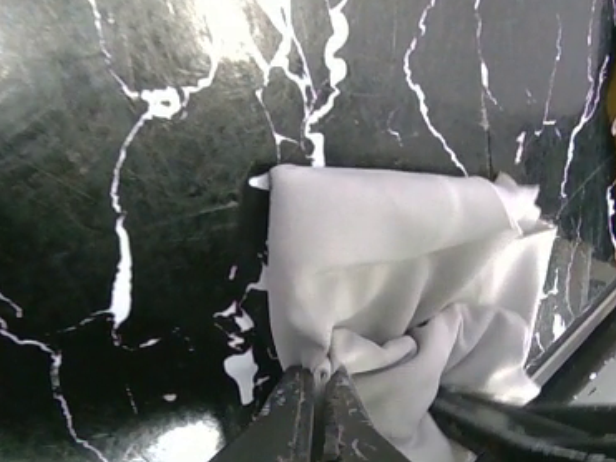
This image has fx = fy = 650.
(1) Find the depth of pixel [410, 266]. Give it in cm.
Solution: 15.2 centimetres
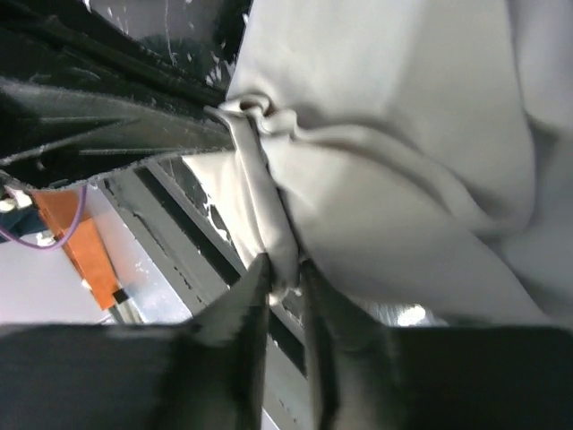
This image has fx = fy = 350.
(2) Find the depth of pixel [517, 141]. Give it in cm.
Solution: 7.2 centimetres
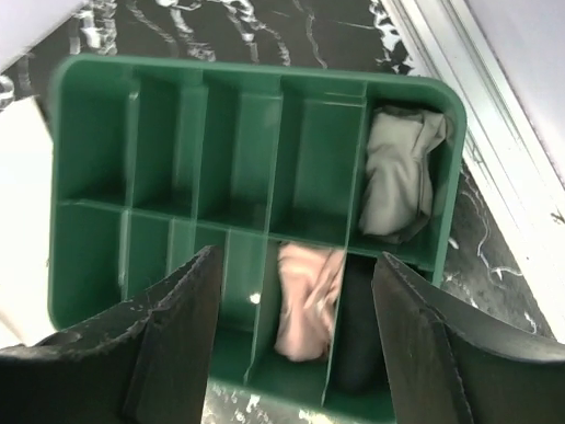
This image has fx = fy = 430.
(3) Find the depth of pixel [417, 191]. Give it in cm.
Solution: 30.6 centimetres
